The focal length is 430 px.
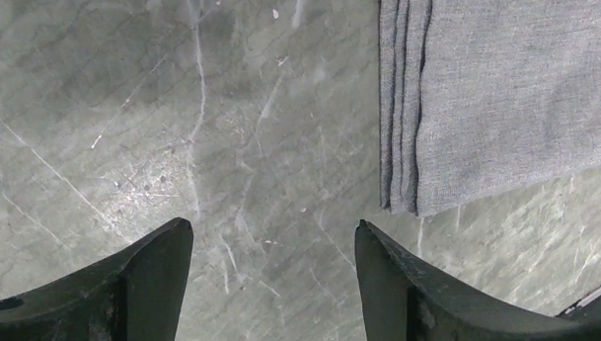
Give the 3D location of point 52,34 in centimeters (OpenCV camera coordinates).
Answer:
(-9.4, -5.1, 15.8)

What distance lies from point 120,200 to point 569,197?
0.32 metres

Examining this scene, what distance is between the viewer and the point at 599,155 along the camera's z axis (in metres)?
0.28

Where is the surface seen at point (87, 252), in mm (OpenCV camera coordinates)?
(-103, 40, 201)

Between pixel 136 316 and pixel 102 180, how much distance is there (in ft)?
0.37

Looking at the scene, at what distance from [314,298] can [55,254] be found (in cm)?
15.2

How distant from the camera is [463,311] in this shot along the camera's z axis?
0.07 meters

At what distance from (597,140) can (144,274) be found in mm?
287

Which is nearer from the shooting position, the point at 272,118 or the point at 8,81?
the point at 8,81

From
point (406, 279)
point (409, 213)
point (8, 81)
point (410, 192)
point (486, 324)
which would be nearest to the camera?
point (486, 324)

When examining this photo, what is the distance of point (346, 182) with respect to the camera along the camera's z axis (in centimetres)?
24.2

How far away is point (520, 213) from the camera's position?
0.32m

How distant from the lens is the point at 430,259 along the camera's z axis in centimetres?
30.0

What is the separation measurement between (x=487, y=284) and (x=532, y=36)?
195mm

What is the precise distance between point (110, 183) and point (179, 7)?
0.08 m

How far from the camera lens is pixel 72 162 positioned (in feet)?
0.59

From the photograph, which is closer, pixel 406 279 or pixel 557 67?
pixel 406 279

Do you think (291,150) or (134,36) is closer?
(134,36)

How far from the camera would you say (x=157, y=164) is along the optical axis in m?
0.20

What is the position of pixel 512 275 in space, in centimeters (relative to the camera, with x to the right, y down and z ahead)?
(17.3, 8.6, 35.0)

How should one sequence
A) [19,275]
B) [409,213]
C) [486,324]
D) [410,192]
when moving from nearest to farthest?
[486,324]
[19,275]
[410,192]
[409,213]

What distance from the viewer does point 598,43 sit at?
0.26 metres

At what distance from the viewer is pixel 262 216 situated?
23.1 centimetres
